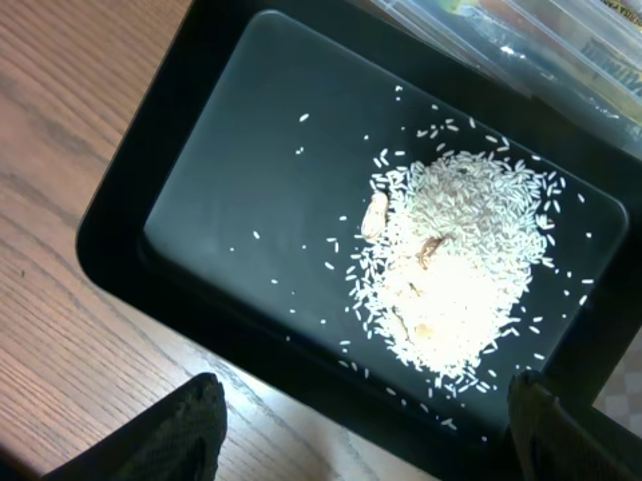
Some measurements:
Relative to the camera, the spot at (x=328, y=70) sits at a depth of 10 inches.
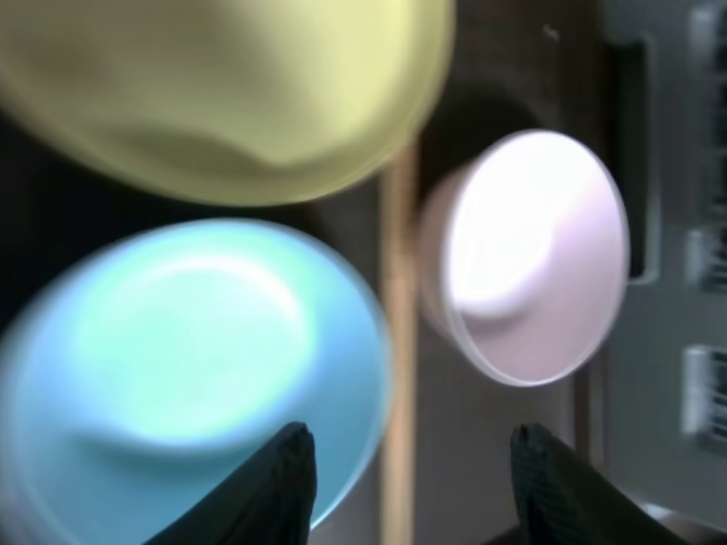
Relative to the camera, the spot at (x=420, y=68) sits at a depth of 9 inches.
